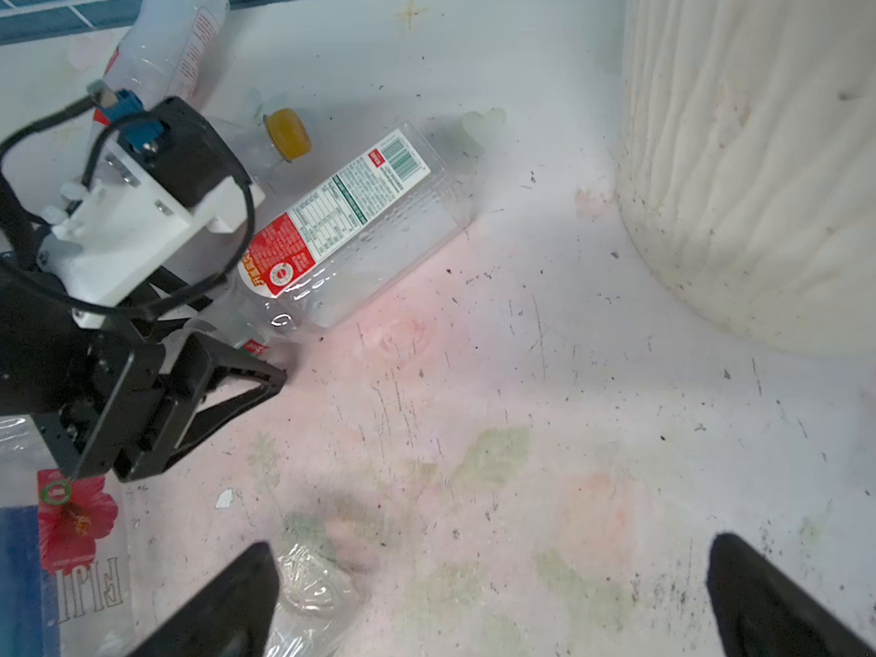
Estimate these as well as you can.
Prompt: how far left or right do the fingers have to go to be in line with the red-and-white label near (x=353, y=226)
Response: 7.6 cm left

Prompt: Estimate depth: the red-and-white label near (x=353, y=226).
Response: 24.9 cm

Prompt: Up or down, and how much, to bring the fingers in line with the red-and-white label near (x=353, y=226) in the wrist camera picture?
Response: 1.5 cm up

